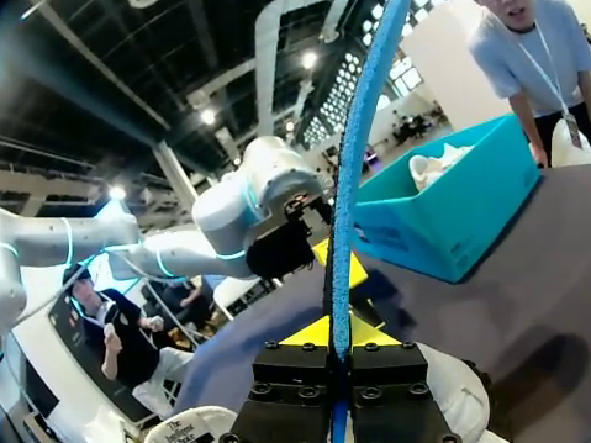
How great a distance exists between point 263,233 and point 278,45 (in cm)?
621.6

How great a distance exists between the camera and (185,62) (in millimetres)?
4093

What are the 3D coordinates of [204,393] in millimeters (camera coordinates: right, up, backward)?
(-231, -389, -482)

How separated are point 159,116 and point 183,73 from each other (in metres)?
1.20

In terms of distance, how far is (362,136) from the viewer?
7.0 centimetres

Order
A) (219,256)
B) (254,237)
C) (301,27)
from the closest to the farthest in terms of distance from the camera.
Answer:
(254,237) < (219,256) < (301,27)

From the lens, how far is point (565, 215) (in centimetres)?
20.8

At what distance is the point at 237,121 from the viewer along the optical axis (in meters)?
6.98

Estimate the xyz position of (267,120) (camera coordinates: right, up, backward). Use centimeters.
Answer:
(-90.5, 292.8, -718.1)

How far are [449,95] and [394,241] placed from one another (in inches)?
224.21

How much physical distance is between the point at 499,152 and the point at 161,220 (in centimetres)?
800.5

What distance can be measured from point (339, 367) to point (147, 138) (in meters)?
6.17

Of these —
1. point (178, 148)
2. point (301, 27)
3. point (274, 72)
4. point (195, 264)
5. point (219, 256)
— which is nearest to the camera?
point (219, 256)

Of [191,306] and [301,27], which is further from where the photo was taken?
[301,27]

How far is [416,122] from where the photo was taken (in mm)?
5750

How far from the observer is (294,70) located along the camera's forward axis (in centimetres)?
614.2

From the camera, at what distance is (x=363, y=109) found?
0.219 feet

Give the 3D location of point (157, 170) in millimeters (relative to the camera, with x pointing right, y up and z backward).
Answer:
(-3790, 1328, -6245)

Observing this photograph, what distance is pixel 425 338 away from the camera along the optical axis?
0.25m

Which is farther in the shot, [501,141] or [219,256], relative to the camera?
[219,256]

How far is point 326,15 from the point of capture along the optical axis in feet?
14.82

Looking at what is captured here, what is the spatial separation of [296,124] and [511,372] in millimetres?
7992
